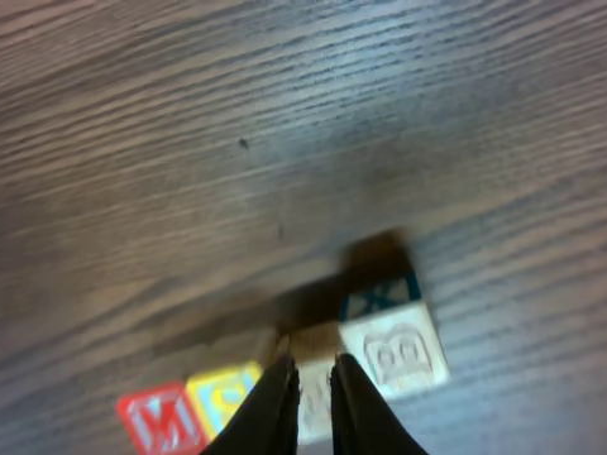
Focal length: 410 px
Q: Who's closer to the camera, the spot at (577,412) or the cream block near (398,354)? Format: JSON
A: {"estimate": "cream block near (398,354)"}
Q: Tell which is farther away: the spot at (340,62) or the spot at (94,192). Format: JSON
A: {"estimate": "spot at (94,192)"}
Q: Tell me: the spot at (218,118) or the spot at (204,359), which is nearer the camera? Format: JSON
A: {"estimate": "spot at (218,118)"}
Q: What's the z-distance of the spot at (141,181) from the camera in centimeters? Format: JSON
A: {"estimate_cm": 16.6}
